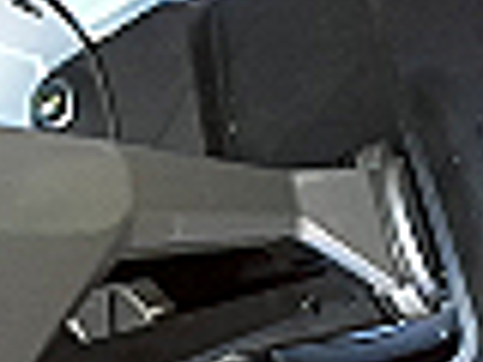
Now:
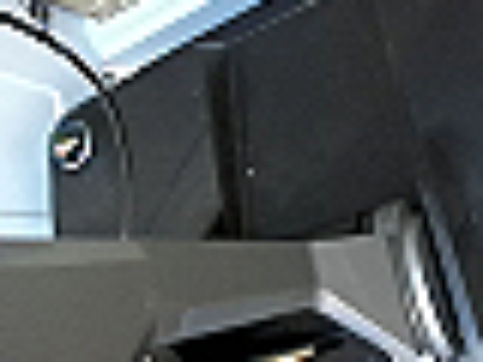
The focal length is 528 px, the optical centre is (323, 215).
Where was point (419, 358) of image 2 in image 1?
[401, 291]
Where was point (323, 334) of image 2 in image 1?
[305, 264]
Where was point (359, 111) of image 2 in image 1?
[342, 61]
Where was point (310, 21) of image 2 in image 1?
out of view
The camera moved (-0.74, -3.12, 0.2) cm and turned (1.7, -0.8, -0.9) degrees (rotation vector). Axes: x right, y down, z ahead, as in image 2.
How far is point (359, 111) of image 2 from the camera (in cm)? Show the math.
Match in image 1: (342, 61)
Lens distortion: small
Without the rotation = (342, 61) rotated by (-1.7, 0.8, 0.9) degrees = (351, 78)
Shift in y = 78 − 111 = -33 px
Pixels from centre = 78 − 215 = -137 px
Depth = (focal length × move down − pixels from centre × move ahead) ÷ shift = (528 × (-3.12) − (-137) × 0.2) ÷ (-33) = (-1647.36 − (-27.4)) ÷ (-33) = -1619.96 ÷ (-33) = 49.1 cm
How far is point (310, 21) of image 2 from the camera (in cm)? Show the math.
Match in image 1: out of view, so can't triangulate
Depth ≈ 54.3 cm
